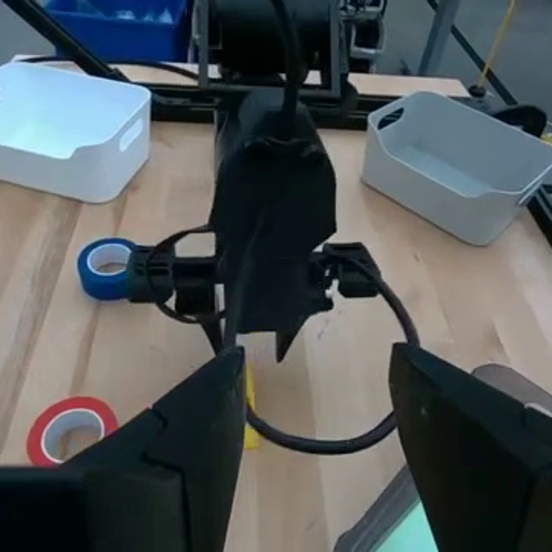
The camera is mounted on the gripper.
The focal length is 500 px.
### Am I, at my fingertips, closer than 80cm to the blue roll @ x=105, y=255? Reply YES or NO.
YES

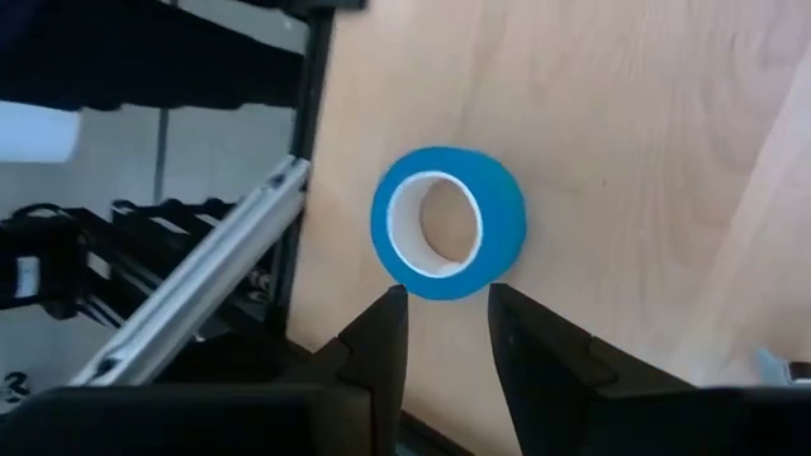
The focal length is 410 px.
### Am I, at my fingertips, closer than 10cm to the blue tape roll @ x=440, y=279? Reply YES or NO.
YES

